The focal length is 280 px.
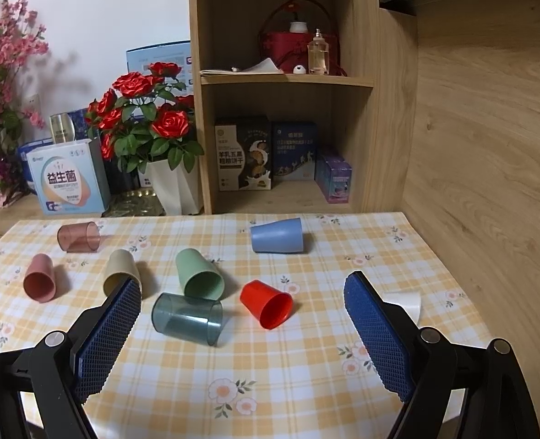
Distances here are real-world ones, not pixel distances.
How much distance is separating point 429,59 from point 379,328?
690 millimetres

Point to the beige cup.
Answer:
(122, 271)

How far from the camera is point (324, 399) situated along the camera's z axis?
1.034 feet

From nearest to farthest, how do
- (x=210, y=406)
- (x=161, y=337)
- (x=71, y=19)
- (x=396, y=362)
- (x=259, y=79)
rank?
(x=396, y=362) < (x=210, y=406) < (x=161, y=337) < (x=259, y=79) < (x=71, y=19)

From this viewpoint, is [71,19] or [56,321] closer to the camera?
[56,321]

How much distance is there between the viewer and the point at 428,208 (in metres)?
0.62

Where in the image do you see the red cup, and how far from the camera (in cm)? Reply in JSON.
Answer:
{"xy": [266, 304], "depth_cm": 44.3}

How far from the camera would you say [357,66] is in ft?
2.18

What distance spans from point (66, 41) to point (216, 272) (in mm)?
1078

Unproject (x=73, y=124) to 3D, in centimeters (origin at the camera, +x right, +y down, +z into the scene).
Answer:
(-65.3, -31.6, 74.2)

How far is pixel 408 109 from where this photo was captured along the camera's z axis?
63.0cm

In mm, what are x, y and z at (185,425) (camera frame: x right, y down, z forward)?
(-96, 259, 273)

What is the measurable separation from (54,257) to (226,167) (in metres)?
0.58

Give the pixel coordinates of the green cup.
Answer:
(199, 274)

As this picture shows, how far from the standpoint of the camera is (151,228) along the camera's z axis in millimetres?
674

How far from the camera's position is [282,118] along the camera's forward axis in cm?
95.1

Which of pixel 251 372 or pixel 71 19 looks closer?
pixel 251 372

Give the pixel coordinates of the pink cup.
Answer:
(40, 278)

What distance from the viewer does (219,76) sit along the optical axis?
1.816 ft

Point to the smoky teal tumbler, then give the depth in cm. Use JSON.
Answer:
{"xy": [188, 319], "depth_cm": 37.0}

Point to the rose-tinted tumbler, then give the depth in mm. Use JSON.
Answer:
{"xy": [79, 237], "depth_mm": 540}

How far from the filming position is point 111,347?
81 mm

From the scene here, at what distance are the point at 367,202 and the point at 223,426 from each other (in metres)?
0.65
